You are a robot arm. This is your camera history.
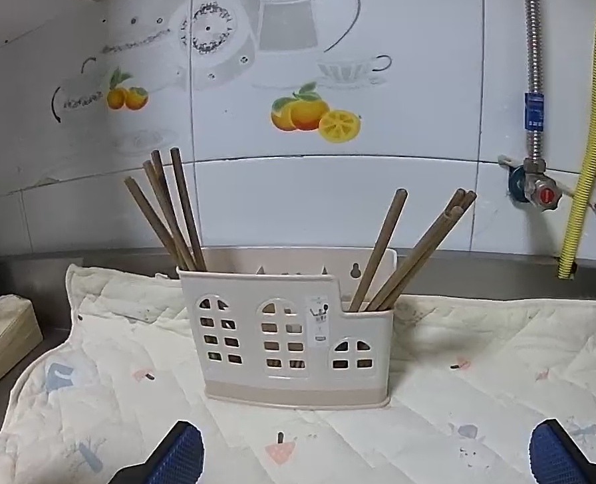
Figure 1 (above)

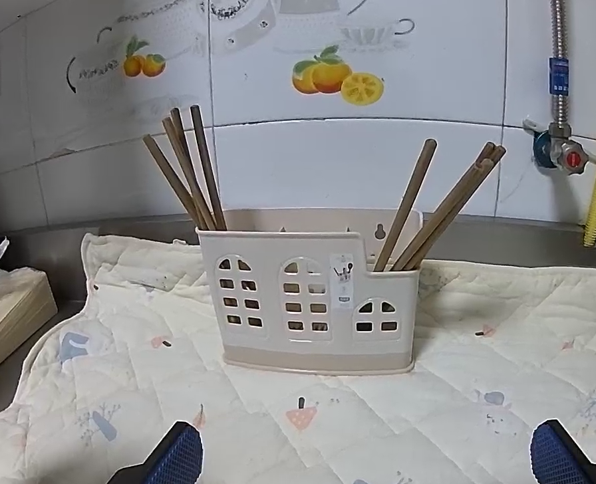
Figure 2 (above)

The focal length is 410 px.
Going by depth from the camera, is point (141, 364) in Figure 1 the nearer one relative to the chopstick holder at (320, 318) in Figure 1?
Nope.

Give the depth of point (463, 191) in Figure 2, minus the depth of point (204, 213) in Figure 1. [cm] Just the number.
-24.1

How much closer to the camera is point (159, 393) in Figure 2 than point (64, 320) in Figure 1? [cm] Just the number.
20.7

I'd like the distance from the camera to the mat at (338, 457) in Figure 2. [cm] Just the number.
27.6

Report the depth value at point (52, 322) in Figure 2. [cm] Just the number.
53.7

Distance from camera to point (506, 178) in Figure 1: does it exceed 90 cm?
Nope.

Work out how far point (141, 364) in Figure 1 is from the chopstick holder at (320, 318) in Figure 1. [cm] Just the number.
25.5

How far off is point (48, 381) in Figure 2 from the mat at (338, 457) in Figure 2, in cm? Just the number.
33.4

